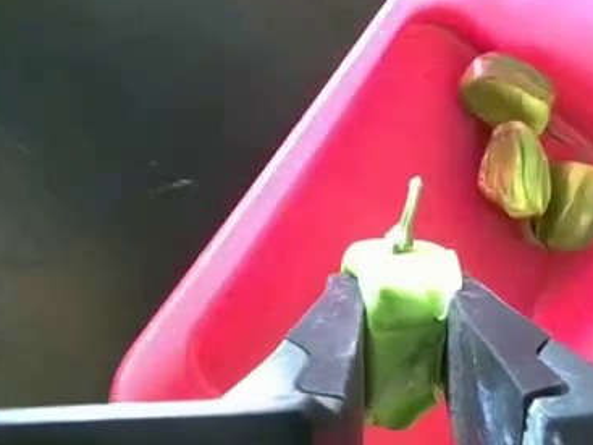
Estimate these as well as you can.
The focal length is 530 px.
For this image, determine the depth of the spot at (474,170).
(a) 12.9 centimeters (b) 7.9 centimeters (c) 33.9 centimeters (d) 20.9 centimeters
d
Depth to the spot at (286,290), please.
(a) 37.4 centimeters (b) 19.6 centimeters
b
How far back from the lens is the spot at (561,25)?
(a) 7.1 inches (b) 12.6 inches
a
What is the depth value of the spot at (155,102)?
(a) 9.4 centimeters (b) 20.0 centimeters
b
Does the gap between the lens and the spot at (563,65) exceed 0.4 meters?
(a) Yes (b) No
b
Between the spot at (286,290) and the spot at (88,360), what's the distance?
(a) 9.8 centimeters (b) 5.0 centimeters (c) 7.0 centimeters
c
